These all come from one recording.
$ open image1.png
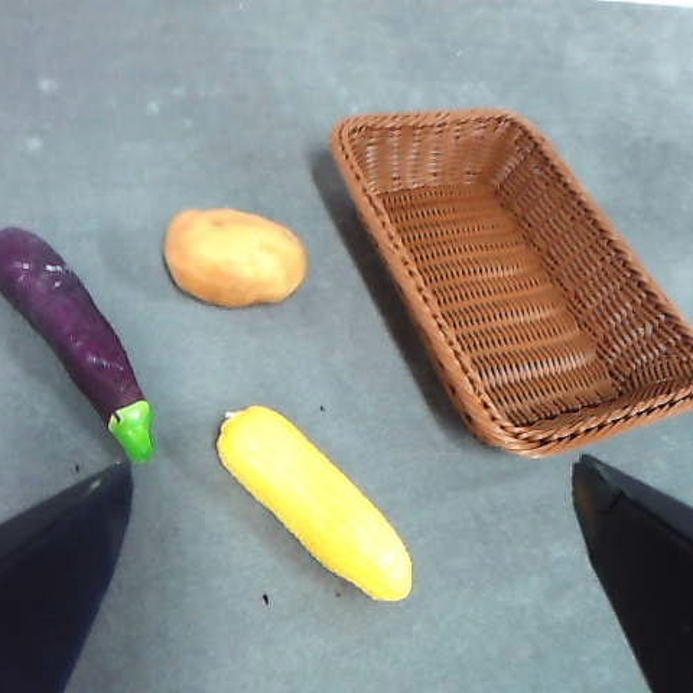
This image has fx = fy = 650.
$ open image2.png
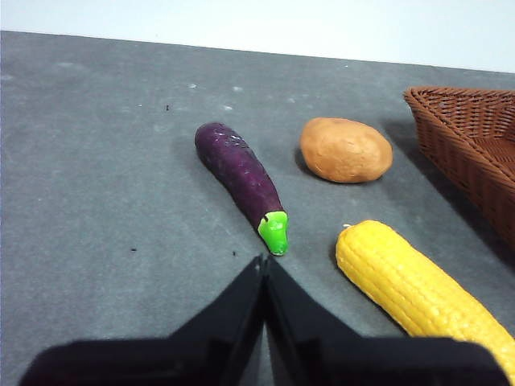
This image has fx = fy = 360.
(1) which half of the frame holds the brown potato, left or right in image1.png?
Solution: Left.
